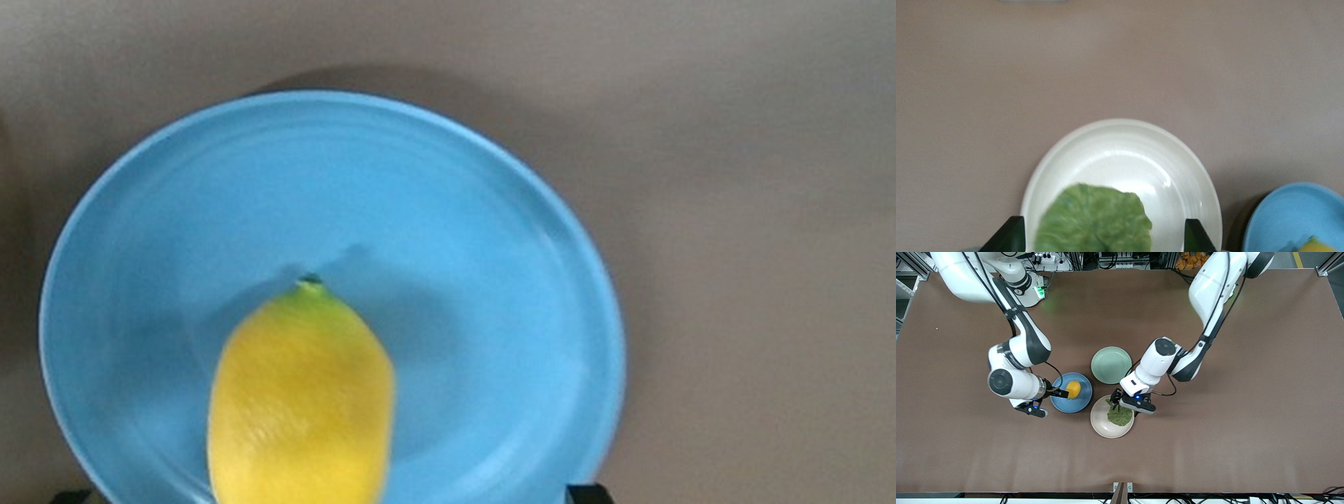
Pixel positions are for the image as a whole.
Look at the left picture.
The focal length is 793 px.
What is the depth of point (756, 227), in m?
0.265
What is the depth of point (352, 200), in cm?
26.4
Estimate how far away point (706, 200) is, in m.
0.263
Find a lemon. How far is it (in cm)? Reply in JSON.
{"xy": [301, 411], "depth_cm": 22.8}
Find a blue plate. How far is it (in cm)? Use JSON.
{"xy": [485, 289], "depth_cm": 27.1}
